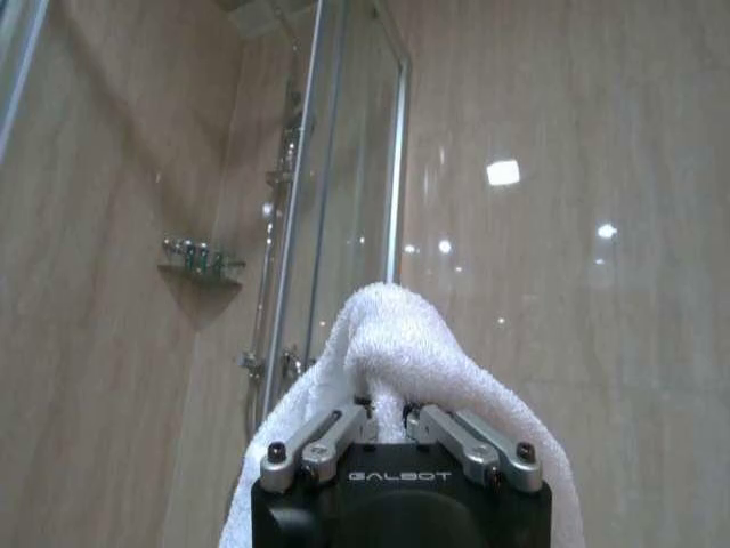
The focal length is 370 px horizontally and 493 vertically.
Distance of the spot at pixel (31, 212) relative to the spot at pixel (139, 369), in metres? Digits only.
0.49

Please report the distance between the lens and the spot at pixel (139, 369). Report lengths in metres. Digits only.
1.34

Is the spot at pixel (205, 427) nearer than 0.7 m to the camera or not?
nope

